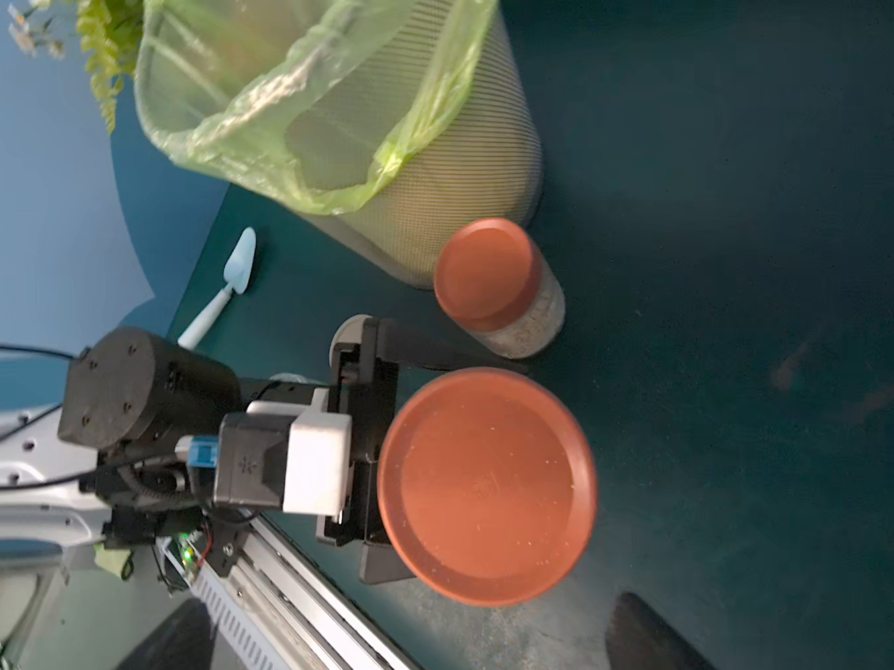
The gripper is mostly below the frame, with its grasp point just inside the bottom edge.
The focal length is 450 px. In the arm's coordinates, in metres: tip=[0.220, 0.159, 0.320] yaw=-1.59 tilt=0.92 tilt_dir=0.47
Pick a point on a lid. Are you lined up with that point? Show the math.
Lid: pixel (487, 470)
Going straight down, the gripper lands at: (510, 590)
Error right in the picture ≈ -0.003 m
Error up in the picture ≈ 0.037 m
Picture right, in the arm's axes = (cos(yaw), sin(yaw)) = (cos(-1.59), sin(-1.59)) = (-0.019, -1.000)
Picture up, in the arm's axes = (-sin(yaw), cos(yaw)) = (1.000, -0.019)
Move = error right · picture right + error up · picture up = -0.003 · (-0.019, -1.000) + 0.037 · (1.000, -0.019) = (0.037, 0.002) m
New position = tip + move = (0.220, 0.159) + (0.037, 0.002) = (0.257, 0.161) m
Length of the move = √(0.037² + 0.002²) = 0.037 m
Lined up (within 0.02 m)? 0.037 ≥ 0.02, so no
